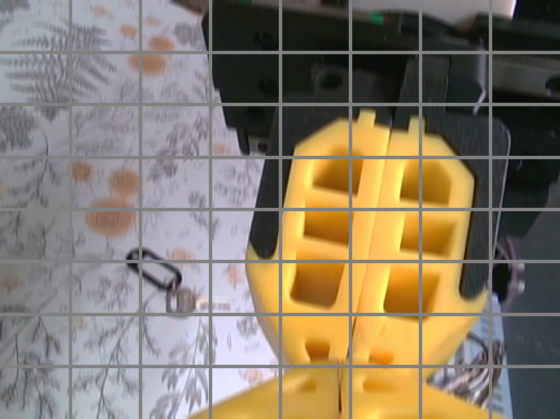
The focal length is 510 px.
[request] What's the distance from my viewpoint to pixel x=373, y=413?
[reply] 0.071 m
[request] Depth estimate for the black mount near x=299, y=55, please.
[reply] 0.124 m
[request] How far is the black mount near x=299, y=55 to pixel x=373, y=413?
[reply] 0.086 m
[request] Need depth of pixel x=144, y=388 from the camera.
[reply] 0.365 m
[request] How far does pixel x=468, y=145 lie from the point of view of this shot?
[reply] 0.105 m
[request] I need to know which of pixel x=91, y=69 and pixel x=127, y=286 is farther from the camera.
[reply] pixel x=91, y=69
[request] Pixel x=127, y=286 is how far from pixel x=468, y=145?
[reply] 0.349 m
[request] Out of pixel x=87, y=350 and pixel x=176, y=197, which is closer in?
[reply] pixel x=87, y=350
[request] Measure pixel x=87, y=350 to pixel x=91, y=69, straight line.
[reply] 0.307 m
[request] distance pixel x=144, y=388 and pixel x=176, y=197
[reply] 0.174 m
